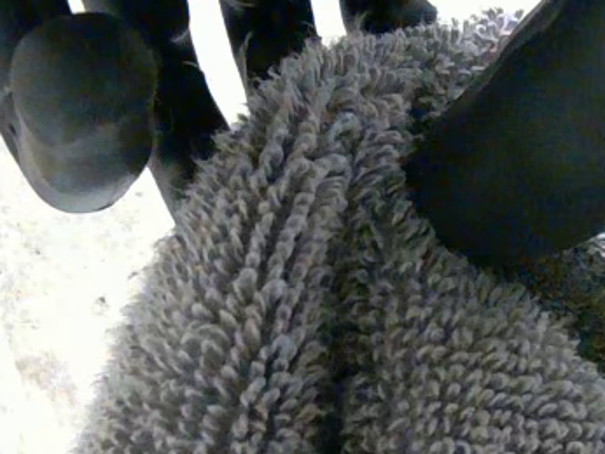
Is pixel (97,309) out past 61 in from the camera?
No.
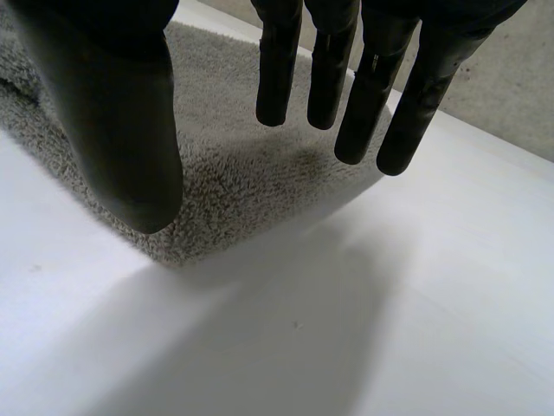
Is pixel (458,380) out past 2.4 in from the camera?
Yes.
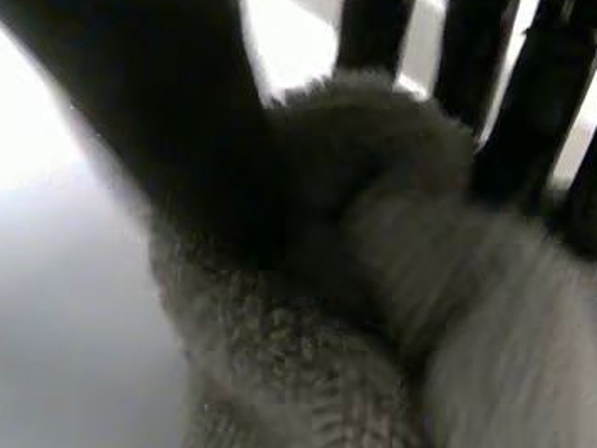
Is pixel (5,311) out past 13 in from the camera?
No.
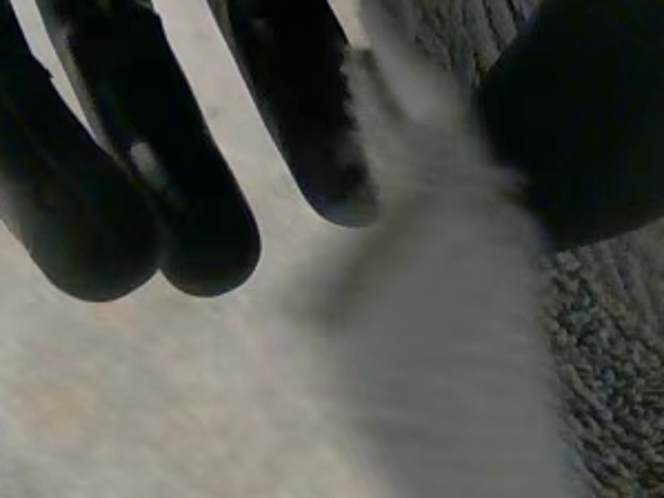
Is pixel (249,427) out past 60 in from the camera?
No.
